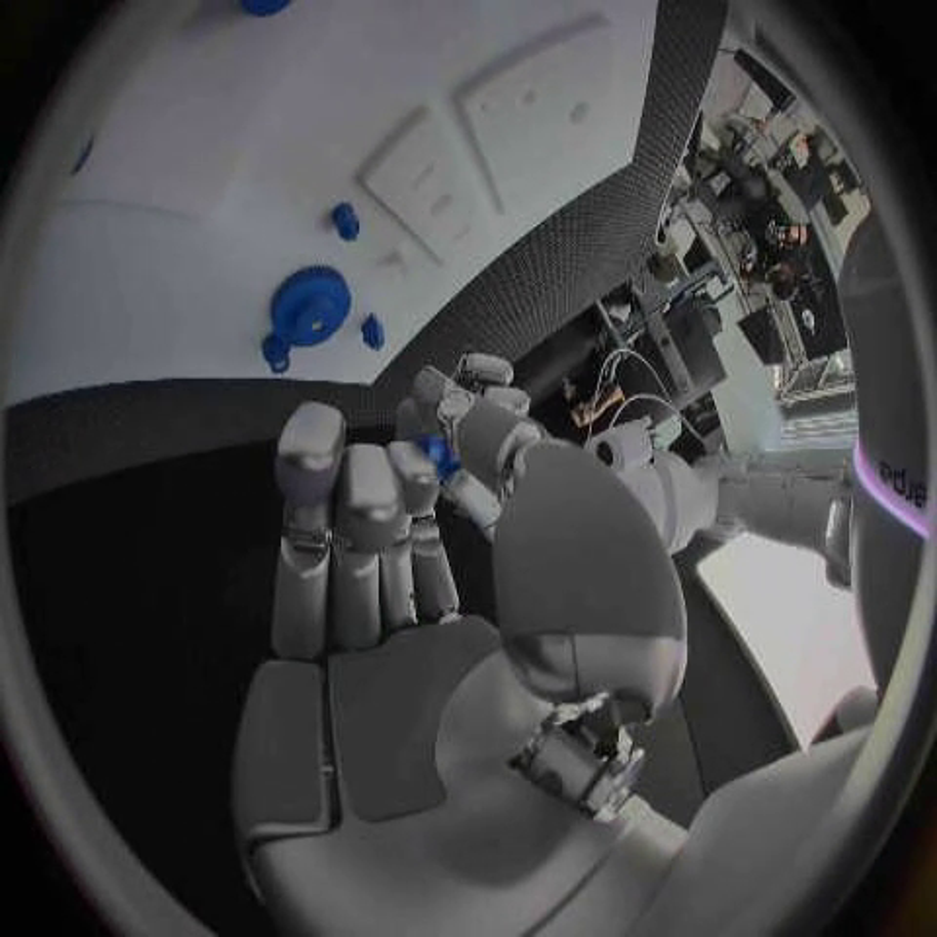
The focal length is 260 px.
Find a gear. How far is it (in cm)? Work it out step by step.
Pixel: (311, 303)
Edges: (310, 266), (310, 346)
Span in the image = 346 - 266 = 80 px
Physical span ≈ 4.9 cm
Depth = focal length × physical span / span in the image = 260 × 4.9 / 80 = 15.9 cm
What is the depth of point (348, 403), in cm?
35.7
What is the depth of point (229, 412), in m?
0.200
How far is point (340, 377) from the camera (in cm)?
28.4
